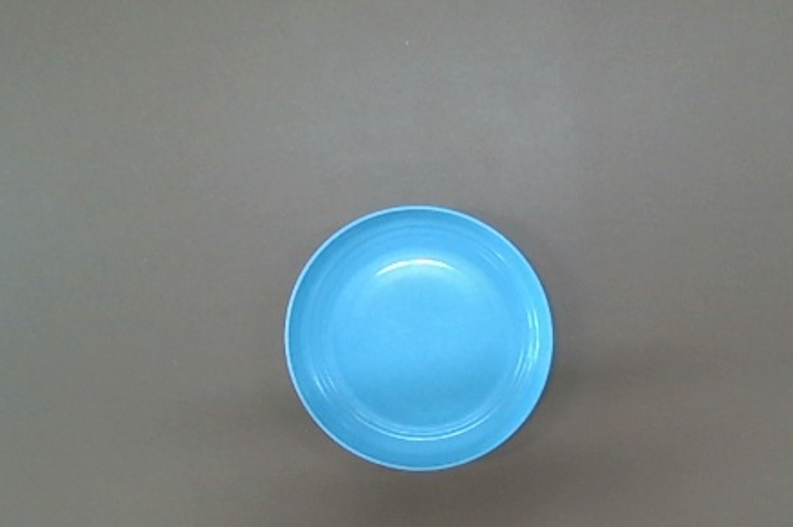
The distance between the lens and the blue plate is 53.3 centimeters.
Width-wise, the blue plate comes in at 19.5 centimeters.
